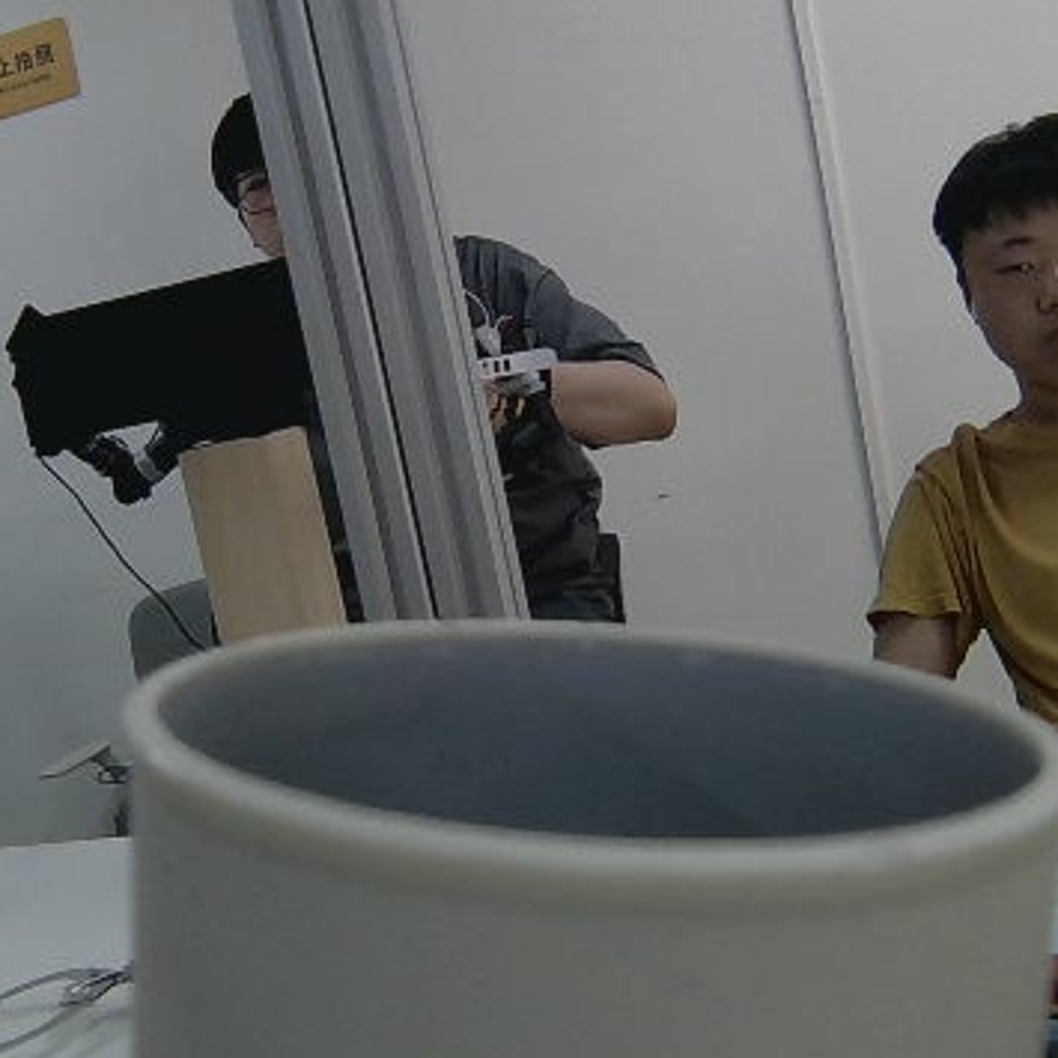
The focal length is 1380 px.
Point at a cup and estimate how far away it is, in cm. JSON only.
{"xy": [561, 940], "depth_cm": 8.0}
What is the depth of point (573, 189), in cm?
242.3
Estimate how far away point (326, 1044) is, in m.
0.085
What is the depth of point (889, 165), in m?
2.270
